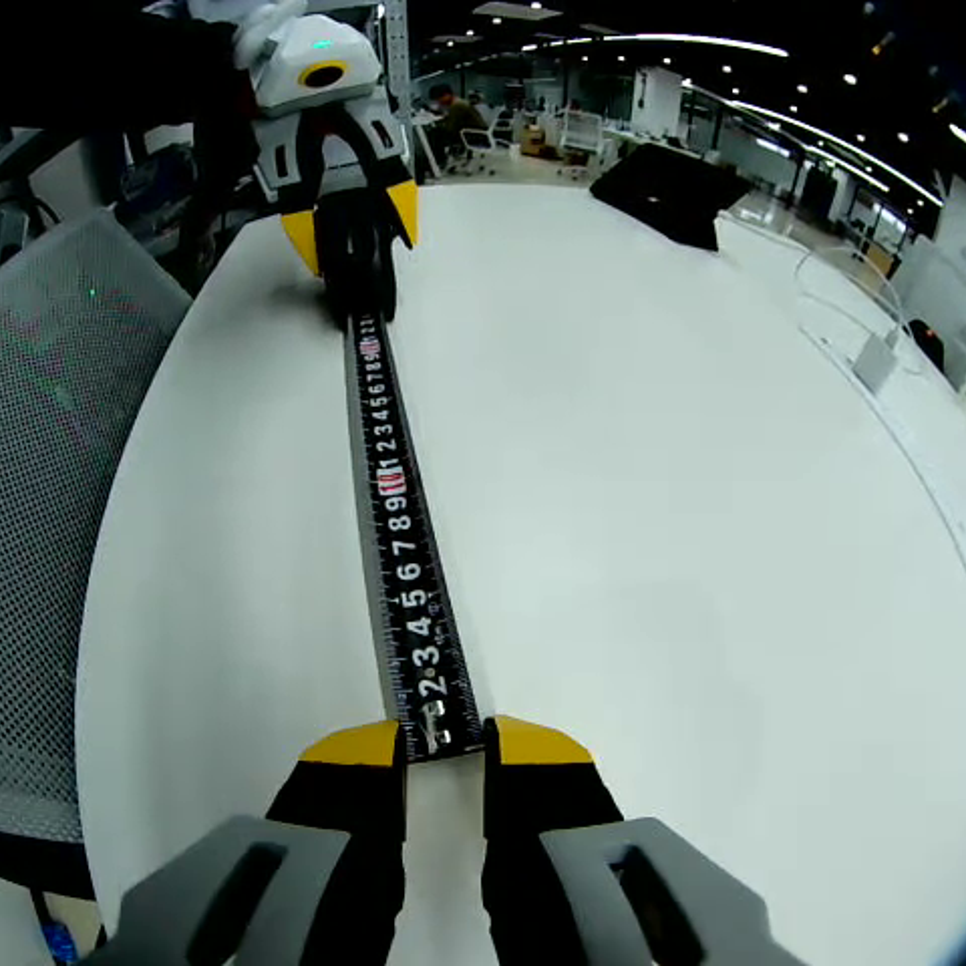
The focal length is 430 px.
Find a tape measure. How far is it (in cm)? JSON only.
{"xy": [413, 622], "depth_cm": 13.6}
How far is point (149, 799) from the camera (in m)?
0.096
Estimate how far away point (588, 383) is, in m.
0.203
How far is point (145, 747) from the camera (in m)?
0.108
